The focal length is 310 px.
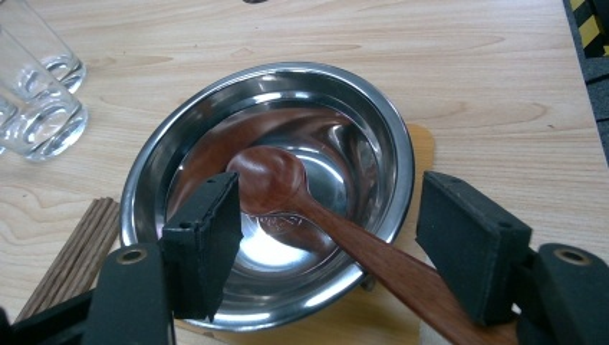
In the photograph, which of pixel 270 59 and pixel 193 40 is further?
pixel 193 40

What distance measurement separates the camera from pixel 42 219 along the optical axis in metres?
0.225

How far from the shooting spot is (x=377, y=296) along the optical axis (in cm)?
14.7

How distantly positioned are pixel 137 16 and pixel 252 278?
35.2cm

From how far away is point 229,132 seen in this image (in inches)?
7.34

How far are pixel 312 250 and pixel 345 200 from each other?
32mm

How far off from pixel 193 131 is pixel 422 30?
18.4 cm

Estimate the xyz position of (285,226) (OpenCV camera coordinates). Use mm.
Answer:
(-10, 29, 165)

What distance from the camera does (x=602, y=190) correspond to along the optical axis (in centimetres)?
14.9

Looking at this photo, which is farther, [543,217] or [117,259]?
[543,217]

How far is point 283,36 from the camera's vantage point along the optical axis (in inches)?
10.69

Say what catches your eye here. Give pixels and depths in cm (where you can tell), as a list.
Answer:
- steel bowl [178,144]: 17.3 cm
- brown wooden spoon [273,178]

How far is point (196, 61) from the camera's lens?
0.929ft

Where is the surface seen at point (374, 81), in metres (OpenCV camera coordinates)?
(0.050, -0.064, 0.220)

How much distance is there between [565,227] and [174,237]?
0.169 m

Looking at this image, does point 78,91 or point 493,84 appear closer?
point 493,84

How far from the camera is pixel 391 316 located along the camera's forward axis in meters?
0.141

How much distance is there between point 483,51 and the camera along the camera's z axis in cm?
21.1
